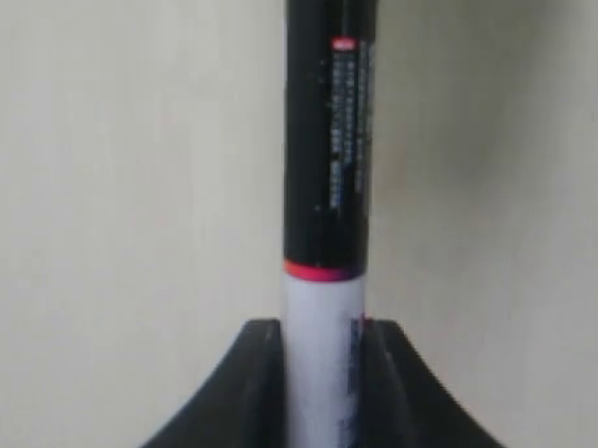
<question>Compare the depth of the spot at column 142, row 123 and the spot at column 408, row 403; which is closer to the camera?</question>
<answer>The spot at column 408, row 403.</answer>
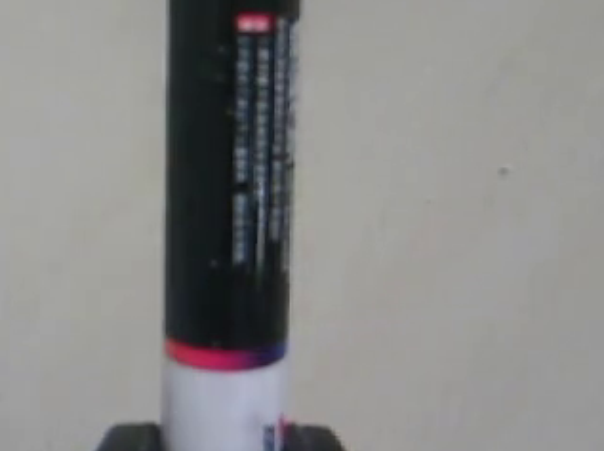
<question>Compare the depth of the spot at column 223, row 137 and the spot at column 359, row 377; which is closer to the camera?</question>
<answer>The spot at column 223, row 137.</answer>
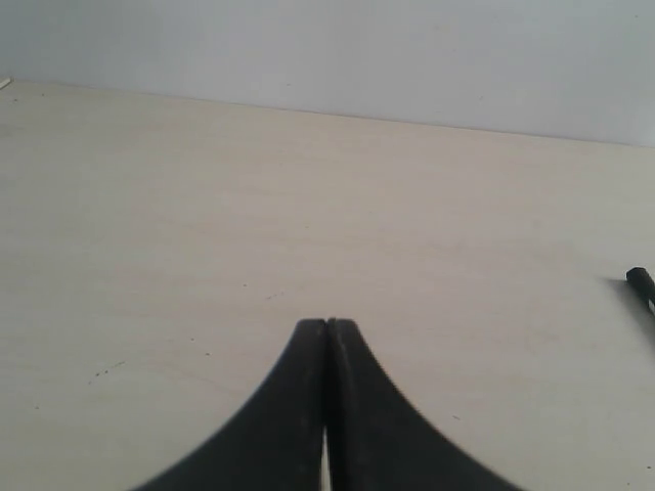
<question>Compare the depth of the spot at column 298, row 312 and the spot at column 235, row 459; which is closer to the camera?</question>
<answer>The spot at column 235, row 459.</answer>
